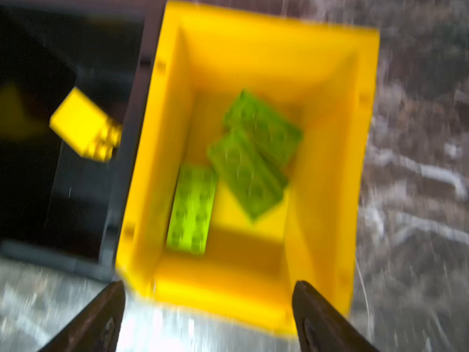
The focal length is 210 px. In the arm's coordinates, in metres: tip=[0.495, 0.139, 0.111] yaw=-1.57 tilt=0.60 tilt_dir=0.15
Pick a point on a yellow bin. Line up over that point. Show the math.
Yellow bin: pixel (306, 65)
Where the gripper would land: (215, 249)
Gap right in the image ~ 0.062 m
Gap up in the image ~ 0.118 m
Image right, in the arm's axes = (cos(yaw), sin(yaw)) = (cos(-1.57), sin(-1.57)) = (0.001, -1.000)
Image up, in the arm's axes = (-sin(yaw), cos(yaw)) = (1.000, 0.001)
Move = gap right * image right + gap up * image up = 0.062 * (0.001, -1.000) + 0.118 * (1.000, 0.001) = (0.118, -0.062) m
New position = tip + move = (0.495, 0.139) + (0.118, -0.062) = (0.613, 0.077) m
Distance to move = sqrt(0.118**2 + (-0.062)**2) = 0.133 m
Lined up before the move (within 0.02 m)? 0.133 >= 0.02, so no
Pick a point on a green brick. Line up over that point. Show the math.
Green brick: pixel (198, 177)
Where the gripper would land: (215, 249)
Gap right in the image ~ -0.012 m
Gap up in the image ~ 0.056 m
Image right, in the arm's axes = (cos(yaw), sin(yaw)) = (cos(-1.57), sin(-1.57)) = (0.001, -1.000)
Image up, in the arm's axes = (-sin(yaw), cos(yaw)) = (1.000, 0.001)
Move = gap right * image right + gap up * image up = -0.012 * (0.001, -1.000) + 0.056 * (1.000, 0.001) = (0.056, 0.012) m
New position = tip + move = (0.495, 0.139) + (0.056, 0.012) = (0.551, 0.151) m
Distance to move = sqrt(0.056**2 + 0.012**2) = 0.057 m
Lined up before the move (within 0.02 m)? 0.057 >= 0.02, so no
